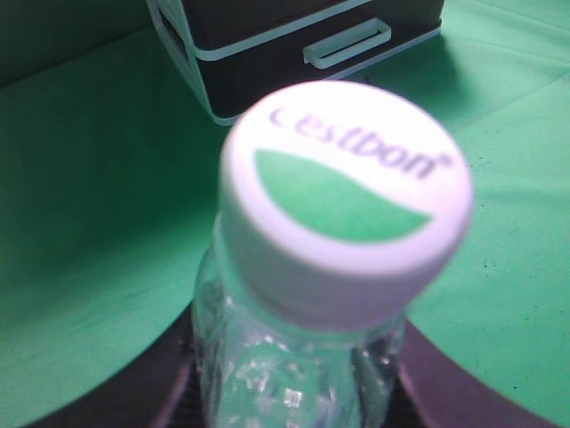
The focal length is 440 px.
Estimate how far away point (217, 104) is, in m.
0.51
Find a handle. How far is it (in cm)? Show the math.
Pixel: (369, 35)
Opposite edges: (304, 62), (389, 26)
Size in pixels = √((389 − 304)² + (62 − 26)²) = 92 px
Real size ≈ 11.2 cm
Distance = focal length × real size ÷ size in pixels = 440 × 11.2 ÷ 92 = 53.6 cm
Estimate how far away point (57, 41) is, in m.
0.59
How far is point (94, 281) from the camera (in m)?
0.42
